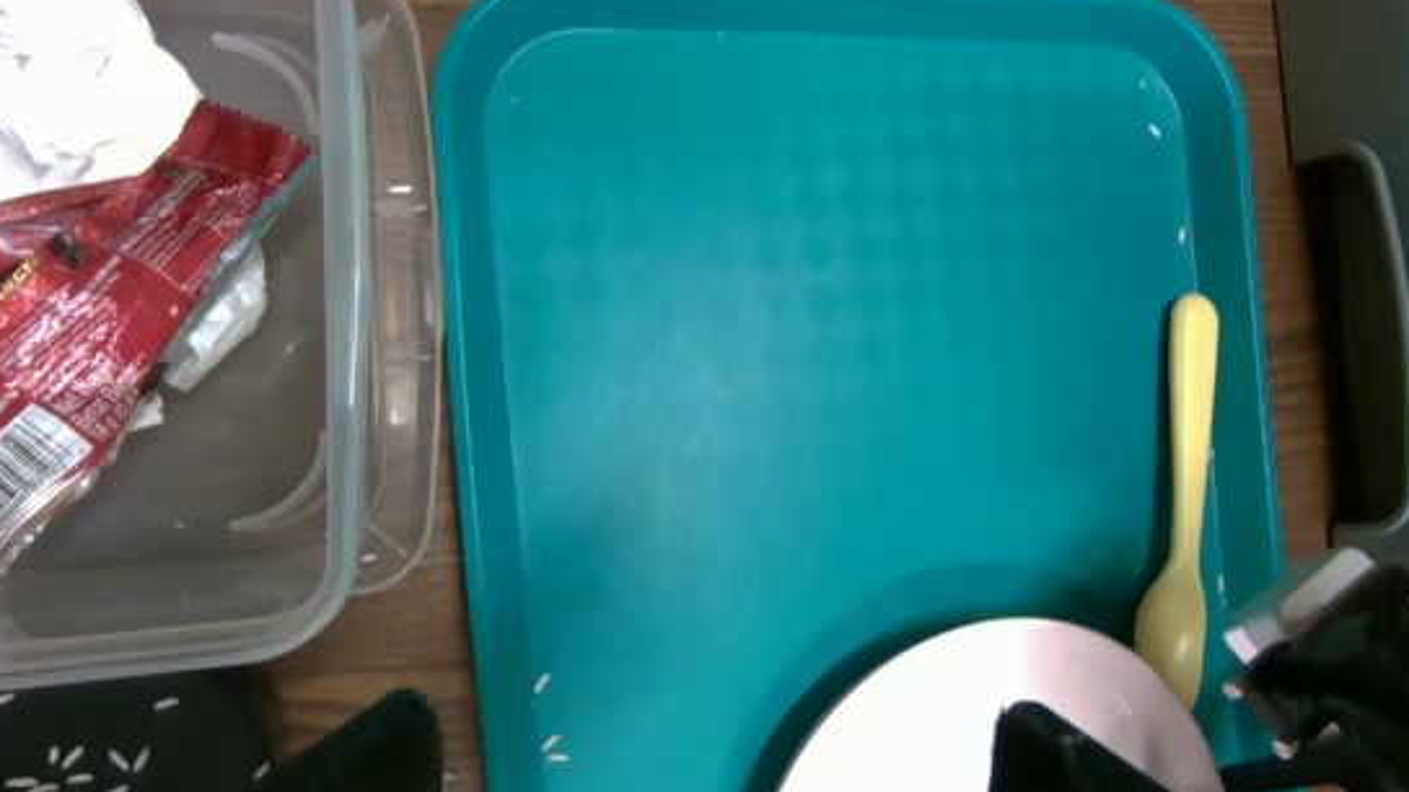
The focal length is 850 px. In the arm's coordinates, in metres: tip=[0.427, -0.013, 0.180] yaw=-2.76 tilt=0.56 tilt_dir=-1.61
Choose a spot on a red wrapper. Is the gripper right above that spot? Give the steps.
Red wrapper: at (47, 291)
Where the gripper would land: (575, 567)
Error right in the picture ≈ -0.130 m
Error up in the picture ≈ 0.073 m
Picture right, in the arm's axes = (cos(yaw), sin(yaw)) = (cos(-2.76), sin(-2.76)) = (-0.928, -0.372)
Picture up, in the arm's axes = (-sin(yaw), cos(yaw)) = (0.372, -0.928)
Move = error right * picture right + error up * picture up = -0.130 * (-0.928, -0.372) + 0.073 * (0.372, -0.928) = (0.148, -0.019) m
New position = tip + move = (0.427, -0.013) + (0.148, -0.019) = (0.575, -0.032) m
Distance to move = sqrt(0.148^2 + (-0.019)^2) = 0.149 m
Lined up (within 0.02 m)? 0.149 >= 0.02, so no
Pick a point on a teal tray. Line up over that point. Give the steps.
Teal tray: at (840, 203)
Where the gripper would land: (575, 567)
Error right in the picture ≈ 0.091 m
Error up in the picture ≈ 0.126 m
Picture right, in the arm's axes = (cos(yaw), sin(yaw)) = (cos(-2.76), sin(-2.76)) = (-0.928, -0.372)
Picture up, in the arm's axes = (-sin(yaw), cos(yaw)) = (0.372, -0.928)
Move = error right * picture right + error up * picture up = 0.091 * (-0.928, -0.372) + 0.126 * (0.372, -0.928) = (-0.038, -0.151) m
New position = tip + move = (0.427, -0.013) + (-0.038, -0.151) = (0.389, -0.164) m
Distance to move = sqrt((-0.038)^2 + (-0.151)^2) = 0.156 m
Already lined up (within 0.02 m)? 0.156 >= 0.02, so no
